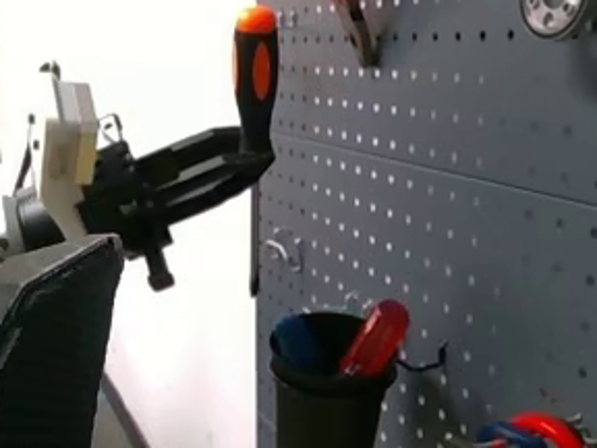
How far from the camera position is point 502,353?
1.568 feet

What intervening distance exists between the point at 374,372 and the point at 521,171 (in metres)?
0.14

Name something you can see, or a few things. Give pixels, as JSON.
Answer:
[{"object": "pale wall", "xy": [121, 19]}]

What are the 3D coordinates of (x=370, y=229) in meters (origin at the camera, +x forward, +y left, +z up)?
(0.614, -0.054, -0.003)

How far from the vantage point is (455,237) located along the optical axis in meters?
0.51

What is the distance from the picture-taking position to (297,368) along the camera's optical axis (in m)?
0.50

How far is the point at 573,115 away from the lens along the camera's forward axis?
40.6 centimetres

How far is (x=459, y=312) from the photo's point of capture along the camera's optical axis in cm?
51.5

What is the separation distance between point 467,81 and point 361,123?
5.35 inches

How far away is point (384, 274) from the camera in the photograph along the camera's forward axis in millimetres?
601

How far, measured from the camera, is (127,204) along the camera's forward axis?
0.42 m

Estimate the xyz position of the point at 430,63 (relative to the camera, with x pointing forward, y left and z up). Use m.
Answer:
(0.519, -0.085, 0.104)

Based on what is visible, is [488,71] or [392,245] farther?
[392,245]

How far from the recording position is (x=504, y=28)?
44.8 centimetres

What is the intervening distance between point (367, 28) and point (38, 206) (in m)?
0.28

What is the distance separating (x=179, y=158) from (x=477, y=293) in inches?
7.76

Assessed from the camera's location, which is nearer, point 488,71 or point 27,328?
point 27,328

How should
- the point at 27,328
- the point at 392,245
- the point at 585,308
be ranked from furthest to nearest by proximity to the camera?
1. the point at 392,245
2. the point at 585,308
3. the point at 27,328
